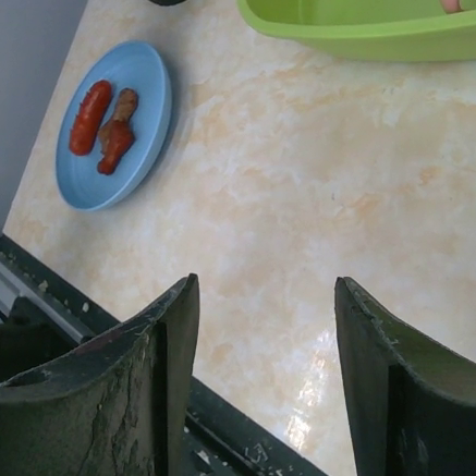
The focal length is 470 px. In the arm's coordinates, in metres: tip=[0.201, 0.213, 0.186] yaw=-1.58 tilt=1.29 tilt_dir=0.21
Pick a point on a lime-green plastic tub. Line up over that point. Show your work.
Lime-green plastic tub: pixel (351, 4)
Going straight down, the gripper lands at: (444, 335)
Gap right in the image ~ -0.040 m
Gap up in the image ~ 0.265 m
Image right, in the arm's axes = (cos(yaw), sin(yaw)) = (cos(-1.58), sin(-1.58)) = (-0.009, -1.000)
Image up, in the arm's axes = (-sin(yaw), cos(yaw)) = (1.000, -0.009)
Move = gap right * image right + gap up * image up = -0.040 * (-0.009, -1.000) + 0.265 * (1.000, -0.009) = (0.265, 0.038) m
New position = tip + move = (0.201, 0.213) + (0.265, 0.038) = (0.466, 0.251) m
Distance to move = sqrt(0.265**2 + 0.038**2) = 0.268 m
Lined up before moving (within 0.02 m)? 0.268 >= 0.02, so no
